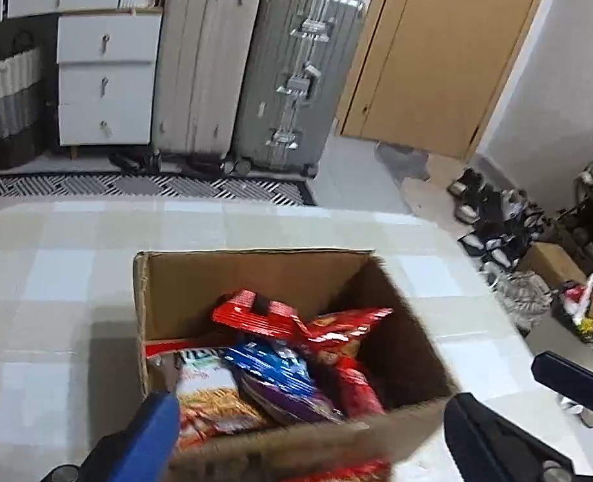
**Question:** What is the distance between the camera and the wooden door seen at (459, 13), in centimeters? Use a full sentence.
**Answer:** The z-distance from the camera to the wooden door seen at (459, 13) is 226.4 cm.

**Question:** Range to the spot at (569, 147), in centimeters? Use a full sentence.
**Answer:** Relative to the camera, the spot at (569, 147) sits at a depth of 223.7 cm.

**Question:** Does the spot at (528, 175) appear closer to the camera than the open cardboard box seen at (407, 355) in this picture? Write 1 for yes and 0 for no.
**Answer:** 0

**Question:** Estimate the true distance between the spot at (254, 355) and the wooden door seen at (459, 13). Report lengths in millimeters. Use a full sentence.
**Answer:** Going straight from the spot at (254, 355) to the wooden door seen at (459, 13) covers 2840 mm.

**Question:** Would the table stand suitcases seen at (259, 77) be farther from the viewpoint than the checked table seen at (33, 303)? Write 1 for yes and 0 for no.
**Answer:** 1

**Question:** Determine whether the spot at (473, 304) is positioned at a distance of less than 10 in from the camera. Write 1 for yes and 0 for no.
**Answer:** 0

